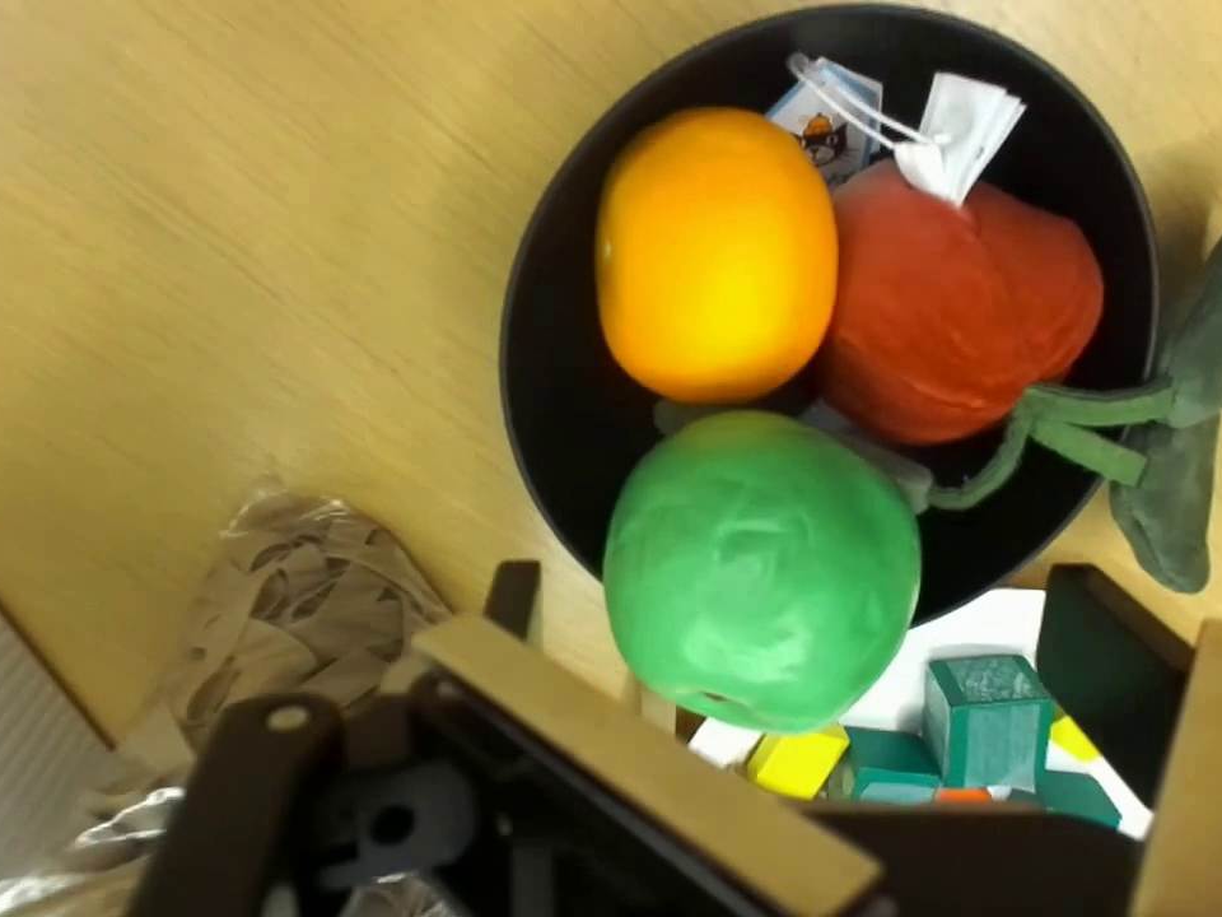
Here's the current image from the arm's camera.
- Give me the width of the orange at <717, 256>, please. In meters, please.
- 0.060 m
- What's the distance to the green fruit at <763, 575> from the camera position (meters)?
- 0.199 m
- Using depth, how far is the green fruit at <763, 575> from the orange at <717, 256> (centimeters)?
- 7.5 cm
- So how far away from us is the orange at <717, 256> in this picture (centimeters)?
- 21.8 cm
